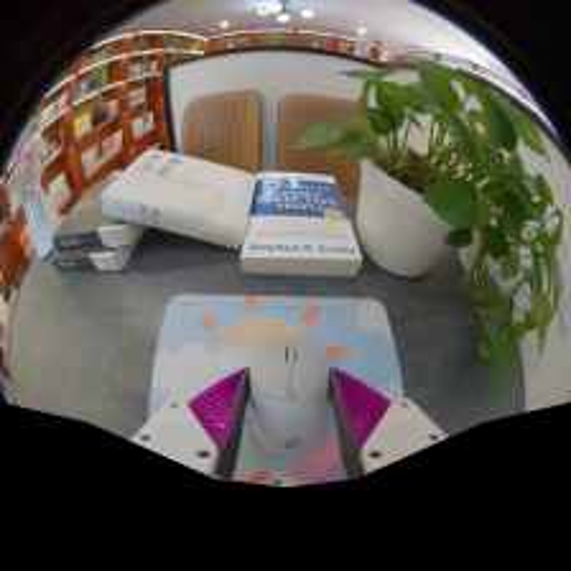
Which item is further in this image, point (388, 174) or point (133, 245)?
point (133, 245)

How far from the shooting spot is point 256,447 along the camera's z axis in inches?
6.07

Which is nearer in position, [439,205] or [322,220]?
[439,205]

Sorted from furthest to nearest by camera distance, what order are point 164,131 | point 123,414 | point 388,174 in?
point 164,131 → point 388,174 → point 123,414

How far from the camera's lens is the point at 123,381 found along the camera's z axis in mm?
175

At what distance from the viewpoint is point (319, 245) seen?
25.8cm

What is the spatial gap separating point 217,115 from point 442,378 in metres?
1.213

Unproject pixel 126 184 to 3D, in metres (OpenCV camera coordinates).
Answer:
(-0.214, -0.134, 0.215)

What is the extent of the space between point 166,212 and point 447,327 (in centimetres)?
38.2

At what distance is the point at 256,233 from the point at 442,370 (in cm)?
28.3

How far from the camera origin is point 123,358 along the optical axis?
190 mm

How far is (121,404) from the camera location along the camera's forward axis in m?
0.159

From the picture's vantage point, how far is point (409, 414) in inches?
3.16

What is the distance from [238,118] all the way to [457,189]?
107.8 centimetres

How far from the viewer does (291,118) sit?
63.0 cm

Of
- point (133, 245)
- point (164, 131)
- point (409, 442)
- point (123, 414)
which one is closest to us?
point (409, 442)

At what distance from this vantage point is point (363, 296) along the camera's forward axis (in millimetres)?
254

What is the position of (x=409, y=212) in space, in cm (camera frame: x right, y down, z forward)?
(12.1, -7.1, 18.7)

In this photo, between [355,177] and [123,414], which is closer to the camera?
[123,414]

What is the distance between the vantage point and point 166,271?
262 millimetres

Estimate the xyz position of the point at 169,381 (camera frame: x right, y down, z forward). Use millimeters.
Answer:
(-115, 95, 183)

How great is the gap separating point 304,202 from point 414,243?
6.54 inches

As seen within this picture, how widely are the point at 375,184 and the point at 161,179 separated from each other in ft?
0.897
